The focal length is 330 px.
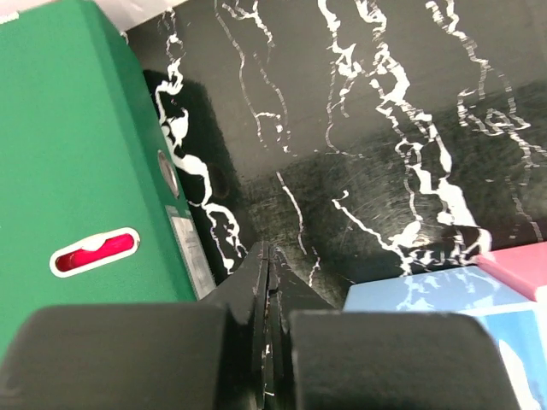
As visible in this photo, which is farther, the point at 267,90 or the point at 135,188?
the point at 267,90

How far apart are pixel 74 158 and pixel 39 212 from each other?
0.03m

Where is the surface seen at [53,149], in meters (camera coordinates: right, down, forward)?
(-0.099, -0.026, 0.148)

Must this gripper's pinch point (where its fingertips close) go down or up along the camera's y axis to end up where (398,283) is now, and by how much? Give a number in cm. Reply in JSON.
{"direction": "down", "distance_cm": 2.3}

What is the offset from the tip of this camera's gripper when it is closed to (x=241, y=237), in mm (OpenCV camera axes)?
(-20, 0, 69)

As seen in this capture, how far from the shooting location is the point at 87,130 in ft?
0.49

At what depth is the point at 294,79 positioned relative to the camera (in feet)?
0.68

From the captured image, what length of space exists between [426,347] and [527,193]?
195 millimetres

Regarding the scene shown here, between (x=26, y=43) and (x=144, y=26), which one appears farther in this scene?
(x=144, y=26)

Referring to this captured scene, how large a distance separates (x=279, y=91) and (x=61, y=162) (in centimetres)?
12.7

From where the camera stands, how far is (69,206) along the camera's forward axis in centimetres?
14.8

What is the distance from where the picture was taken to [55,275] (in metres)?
0.15

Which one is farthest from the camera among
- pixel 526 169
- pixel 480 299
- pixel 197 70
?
pixel 197 70

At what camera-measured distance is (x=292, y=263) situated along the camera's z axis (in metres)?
0.21

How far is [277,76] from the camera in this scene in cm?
20.9

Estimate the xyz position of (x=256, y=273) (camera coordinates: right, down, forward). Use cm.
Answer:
(-0.6, 2.2, 11.1)

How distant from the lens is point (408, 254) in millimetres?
195

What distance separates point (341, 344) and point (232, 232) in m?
0.18

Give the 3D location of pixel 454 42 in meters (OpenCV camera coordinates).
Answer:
(0.101, -0.094, 0.186)

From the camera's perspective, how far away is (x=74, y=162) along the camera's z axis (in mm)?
148

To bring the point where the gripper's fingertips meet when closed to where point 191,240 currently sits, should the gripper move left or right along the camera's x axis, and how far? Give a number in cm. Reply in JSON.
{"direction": "left", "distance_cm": 4.4}

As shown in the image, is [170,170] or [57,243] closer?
[57,243]

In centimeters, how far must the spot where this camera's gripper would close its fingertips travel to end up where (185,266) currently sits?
4.1

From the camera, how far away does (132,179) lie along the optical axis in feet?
0.48

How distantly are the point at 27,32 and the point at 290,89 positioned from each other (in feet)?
0.44

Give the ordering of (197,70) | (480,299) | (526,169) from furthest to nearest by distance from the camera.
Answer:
1. (197,70)
2. (526,169)
3. (480,299)

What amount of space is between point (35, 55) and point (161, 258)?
10.9cm
